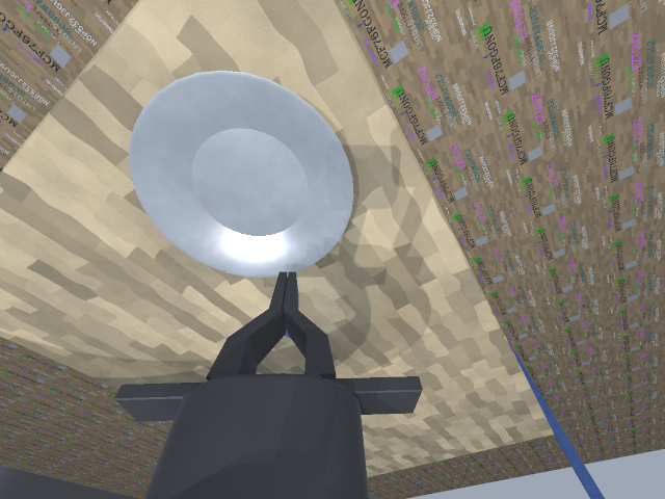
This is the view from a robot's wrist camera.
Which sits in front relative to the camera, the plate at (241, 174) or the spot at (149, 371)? The plate at (241, 174).
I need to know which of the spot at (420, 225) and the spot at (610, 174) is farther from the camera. The spot at (610, 174).
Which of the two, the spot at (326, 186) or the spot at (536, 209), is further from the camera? The spot at (536, 209).
